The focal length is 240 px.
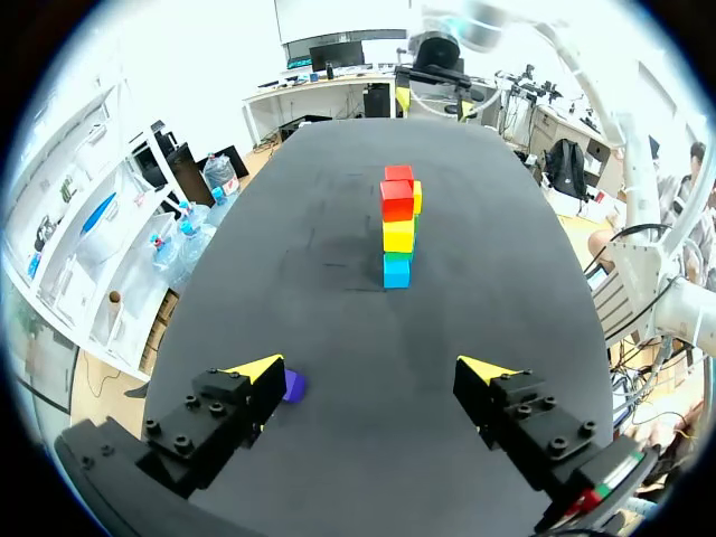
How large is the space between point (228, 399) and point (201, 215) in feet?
4.701

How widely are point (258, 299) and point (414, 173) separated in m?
0.372

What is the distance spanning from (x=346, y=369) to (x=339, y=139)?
59.7 centimetres

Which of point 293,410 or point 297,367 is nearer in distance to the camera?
point 293,410

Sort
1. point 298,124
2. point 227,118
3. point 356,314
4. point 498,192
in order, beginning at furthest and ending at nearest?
point 298,124
point 227,118
point 498,192
point 356,314

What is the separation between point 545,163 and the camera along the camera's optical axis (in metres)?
1.355

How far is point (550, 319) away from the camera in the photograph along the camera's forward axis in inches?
9.63

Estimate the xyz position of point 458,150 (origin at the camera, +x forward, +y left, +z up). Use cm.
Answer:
(51.4, -22.9, 31.5)

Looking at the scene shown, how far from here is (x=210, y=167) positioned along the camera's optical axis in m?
1.517

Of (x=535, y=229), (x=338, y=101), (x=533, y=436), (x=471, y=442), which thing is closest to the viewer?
(x=533, y=436)

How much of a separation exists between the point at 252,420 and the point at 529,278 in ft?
1.166

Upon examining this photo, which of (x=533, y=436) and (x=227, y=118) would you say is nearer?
(x=533, y=436)

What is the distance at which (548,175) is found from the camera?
1341mm

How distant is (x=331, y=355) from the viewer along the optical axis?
247 millimetres

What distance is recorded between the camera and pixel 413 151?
509mm

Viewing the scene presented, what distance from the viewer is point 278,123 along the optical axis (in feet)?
8.866

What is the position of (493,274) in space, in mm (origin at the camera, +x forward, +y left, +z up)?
(293, -173, -2)

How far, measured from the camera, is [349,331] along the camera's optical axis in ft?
0.861

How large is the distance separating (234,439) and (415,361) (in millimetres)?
210

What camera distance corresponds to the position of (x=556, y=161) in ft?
3.905

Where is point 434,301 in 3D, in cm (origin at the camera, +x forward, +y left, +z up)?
(27.8, -8.0, -3.4)

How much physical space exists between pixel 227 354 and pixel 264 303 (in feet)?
0.280

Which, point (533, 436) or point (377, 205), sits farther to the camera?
point (377, 205)
